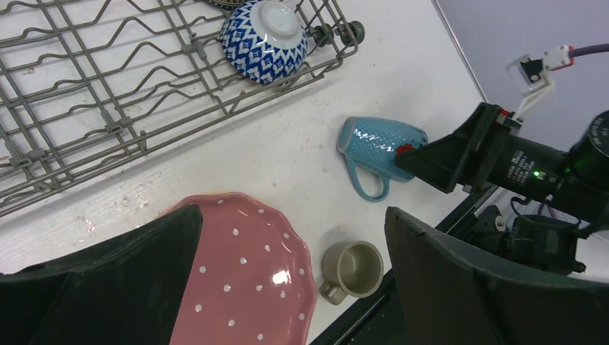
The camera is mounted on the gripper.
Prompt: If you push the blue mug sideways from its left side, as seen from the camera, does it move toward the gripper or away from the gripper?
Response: away from the gripper

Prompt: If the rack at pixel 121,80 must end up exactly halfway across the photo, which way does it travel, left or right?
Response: right

